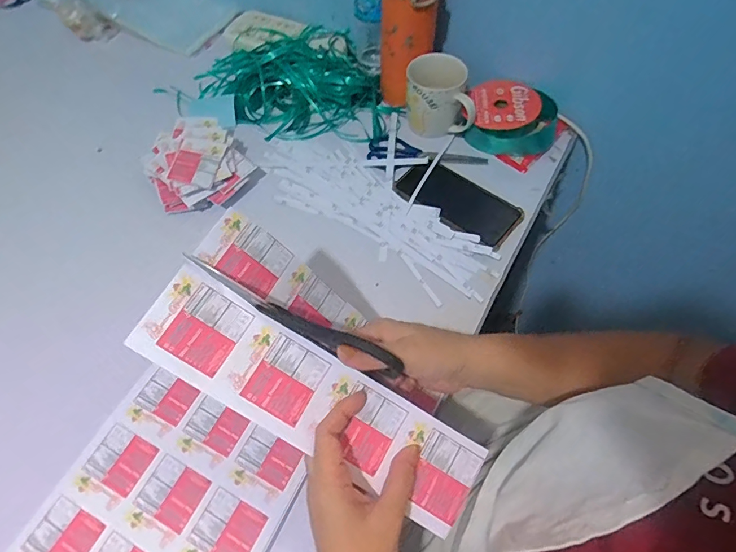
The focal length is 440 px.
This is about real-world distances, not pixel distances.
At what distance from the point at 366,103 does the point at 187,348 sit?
0.512 m

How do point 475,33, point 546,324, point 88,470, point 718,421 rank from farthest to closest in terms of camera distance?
point 546,324, point 475,33, point 88,470, point 718,421

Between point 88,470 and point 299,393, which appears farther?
point 88,470

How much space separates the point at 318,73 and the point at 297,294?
1.510 ft

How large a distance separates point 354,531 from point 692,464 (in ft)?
0.677

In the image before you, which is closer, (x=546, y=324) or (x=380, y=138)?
(x=380, y=138)

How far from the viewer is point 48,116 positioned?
0.756m

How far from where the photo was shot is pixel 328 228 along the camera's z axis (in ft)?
1.924

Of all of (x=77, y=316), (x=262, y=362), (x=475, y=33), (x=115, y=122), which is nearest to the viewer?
(x=262, y=362)

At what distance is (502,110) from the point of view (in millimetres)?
638

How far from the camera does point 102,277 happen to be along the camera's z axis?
22.80 inches

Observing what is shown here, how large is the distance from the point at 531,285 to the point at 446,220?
535 mm

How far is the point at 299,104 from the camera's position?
2.304 feet

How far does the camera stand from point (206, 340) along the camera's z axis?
34.0 centimetres

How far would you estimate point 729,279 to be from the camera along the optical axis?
729 millimetres

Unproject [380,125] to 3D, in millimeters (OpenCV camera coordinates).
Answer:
(20, -236, 683)

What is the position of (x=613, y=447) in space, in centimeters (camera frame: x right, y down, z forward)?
(15.1, 10.5, 26.8)

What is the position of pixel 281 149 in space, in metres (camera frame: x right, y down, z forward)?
(-0.132, -0.192, 0.663)

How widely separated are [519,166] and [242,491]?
54.6cm

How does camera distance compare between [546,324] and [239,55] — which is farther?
[546,324]

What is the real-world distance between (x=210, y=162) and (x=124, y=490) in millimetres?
402

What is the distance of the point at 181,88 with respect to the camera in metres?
0.748

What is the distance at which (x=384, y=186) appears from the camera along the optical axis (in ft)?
2.008
